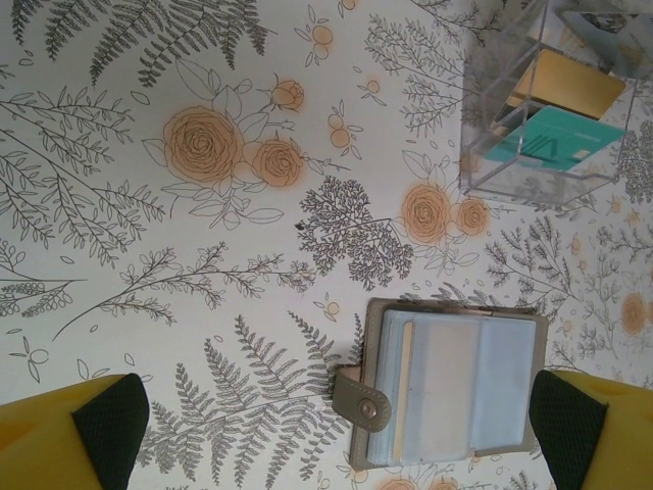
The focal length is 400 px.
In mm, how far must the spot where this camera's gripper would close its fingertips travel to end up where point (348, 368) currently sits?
154

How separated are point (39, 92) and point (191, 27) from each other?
0.257 ft

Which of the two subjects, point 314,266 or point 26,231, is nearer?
point 26,231

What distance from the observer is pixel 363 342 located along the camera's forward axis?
0.247 m

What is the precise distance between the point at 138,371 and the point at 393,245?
161mm

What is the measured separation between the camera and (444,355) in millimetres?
259

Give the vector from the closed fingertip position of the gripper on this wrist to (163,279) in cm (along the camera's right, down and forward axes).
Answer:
(-8.5, -1.8, 10.4)

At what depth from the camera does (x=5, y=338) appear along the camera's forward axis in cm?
17.1

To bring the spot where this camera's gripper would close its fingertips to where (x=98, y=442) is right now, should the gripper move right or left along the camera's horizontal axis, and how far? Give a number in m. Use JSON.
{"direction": "left", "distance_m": 0.047}

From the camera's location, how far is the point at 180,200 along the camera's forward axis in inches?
7.91

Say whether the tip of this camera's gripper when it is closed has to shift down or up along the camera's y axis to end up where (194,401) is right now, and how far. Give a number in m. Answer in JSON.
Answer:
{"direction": "down", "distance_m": 0.046}

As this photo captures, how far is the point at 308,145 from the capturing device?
0.231 m

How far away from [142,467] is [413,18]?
12.10 inches

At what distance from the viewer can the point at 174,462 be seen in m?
0.200

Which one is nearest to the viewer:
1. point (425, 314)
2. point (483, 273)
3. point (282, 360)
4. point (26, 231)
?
point (26, 231)

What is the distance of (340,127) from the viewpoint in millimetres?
240

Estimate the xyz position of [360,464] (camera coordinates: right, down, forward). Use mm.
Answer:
(19, 135, 243)

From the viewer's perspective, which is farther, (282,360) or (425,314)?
(425,314)

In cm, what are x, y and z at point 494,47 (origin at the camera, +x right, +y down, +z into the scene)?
(11.3, -13.7, 27.2)

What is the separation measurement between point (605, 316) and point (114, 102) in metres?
0.410

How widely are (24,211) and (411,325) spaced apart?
0.211m

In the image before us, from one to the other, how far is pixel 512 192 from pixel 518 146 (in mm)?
61

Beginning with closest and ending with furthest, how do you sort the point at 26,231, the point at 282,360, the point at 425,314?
1. the point at 26,231
2. the point at 282,360
3. the point at 425,314

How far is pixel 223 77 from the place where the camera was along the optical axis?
21.0cm

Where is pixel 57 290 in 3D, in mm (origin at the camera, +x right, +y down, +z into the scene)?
(-124, 20, 179)

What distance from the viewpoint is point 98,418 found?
3.01 inches
